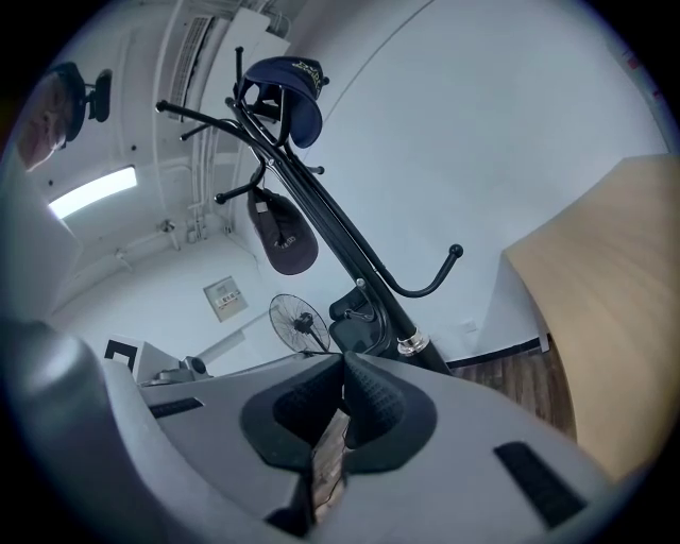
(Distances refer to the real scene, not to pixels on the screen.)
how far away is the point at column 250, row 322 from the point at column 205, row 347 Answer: 0.71 meters
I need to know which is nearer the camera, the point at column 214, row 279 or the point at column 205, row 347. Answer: the point at column 205, row 347
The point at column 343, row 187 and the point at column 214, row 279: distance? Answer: 2.24 meters
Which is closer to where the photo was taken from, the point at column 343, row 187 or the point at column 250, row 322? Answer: the point at column 343, row 187
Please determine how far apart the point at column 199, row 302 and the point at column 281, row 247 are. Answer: 2.30 meters
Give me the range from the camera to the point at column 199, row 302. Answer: 1.80 meters
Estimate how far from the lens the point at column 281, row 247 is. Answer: 0.44 meters
